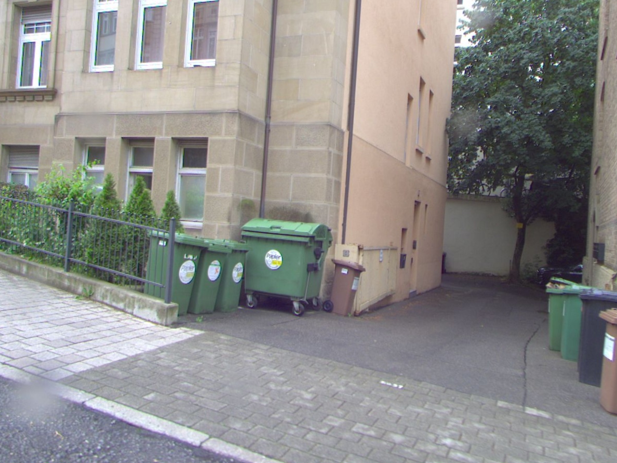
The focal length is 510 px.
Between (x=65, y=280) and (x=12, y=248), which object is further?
(x=12, y=248)

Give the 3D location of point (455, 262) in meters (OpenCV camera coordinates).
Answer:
(7.89, 1.61, 27.00)

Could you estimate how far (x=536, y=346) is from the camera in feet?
26.6

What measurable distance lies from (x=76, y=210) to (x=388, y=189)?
7.13 m

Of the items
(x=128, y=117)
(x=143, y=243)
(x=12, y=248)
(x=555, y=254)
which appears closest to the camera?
(x=143, y=243)

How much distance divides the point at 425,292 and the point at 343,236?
26.7 feet

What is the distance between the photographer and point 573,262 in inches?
972

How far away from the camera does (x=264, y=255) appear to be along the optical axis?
27.3 feet

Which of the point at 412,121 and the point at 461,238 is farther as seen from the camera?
the point at 461,238

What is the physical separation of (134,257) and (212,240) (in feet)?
5.75

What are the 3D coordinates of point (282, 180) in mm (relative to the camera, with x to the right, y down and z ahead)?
(-452, -903, 9327)

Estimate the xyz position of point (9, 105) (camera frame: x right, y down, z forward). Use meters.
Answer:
(-6.89, -2.80, 12.26)

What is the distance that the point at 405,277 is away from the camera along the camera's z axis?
47.5ft

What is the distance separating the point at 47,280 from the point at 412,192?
10041mm

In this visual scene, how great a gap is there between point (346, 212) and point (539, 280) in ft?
53.7

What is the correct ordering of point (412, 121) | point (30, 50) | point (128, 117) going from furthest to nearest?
point (412, 121)
point (30, 50)
point (128, 117)

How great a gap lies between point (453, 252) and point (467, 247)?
2.56ft

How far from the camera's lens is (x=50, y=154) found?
1164 centimetres

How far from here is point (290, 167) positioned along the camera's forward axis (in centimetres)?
927

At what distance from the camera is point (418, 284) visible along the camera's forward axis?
1622 cm

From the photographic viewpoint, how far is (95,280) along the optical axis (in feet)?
23.4

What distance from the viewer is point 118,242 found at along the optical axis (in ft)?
23.5

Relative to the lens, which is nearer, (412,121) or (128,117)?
(128,117)
